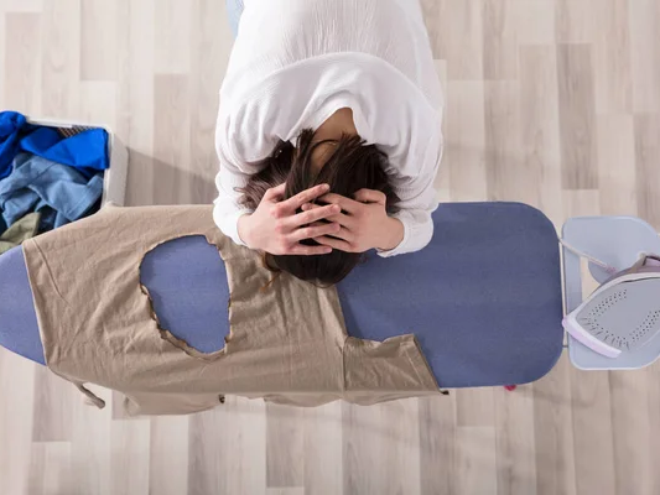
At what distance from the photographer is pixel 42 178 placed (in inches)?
65.3

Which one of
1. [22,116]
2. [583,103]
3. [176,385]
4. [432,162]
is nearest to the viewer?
[432,162]

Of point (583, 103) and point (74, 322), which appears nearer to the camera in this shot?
point (74, 322)

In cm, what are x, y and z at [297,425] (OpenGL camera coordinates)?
(-10, -53, -184)

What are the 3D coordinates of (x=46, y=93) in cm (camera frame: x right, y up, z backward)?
(-90, 49, -195)

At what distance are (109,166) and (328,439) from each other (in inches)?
39.8

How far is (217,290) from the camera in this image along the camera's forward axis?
1.33 m

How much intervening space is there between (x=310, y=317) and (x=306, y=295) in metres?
0.05

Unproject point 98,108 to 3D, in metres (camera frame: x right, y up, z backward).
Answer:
(-0.73, 0.44, -1.94)

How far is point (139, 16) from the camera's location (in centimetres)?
197

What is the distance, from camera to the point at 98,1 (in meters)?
1.97

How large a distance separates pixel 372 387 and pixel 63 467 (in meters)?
1.09

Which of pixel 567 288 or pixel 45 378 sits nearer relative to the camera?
pixel 567 288

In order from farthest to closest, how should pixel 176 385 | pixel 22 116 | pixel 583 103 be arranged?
pixel 583 103, pixel 22 116, pixel 176 385

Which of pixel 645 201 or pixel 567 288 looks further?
pixel 645 201

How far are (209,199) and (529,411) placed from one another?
1164 millimetres

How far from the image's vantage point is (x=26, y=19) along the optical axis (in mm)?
1970

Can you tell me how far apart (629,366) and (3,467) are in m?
1.74

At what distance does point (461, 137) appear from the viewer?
1.96 meters

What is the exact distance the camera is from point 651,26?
2024 mm

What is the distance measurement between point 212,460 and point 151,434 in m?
0.20

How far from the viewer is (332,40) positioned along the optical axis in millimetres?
809

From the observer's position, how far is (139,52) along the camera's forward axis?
1.96 m
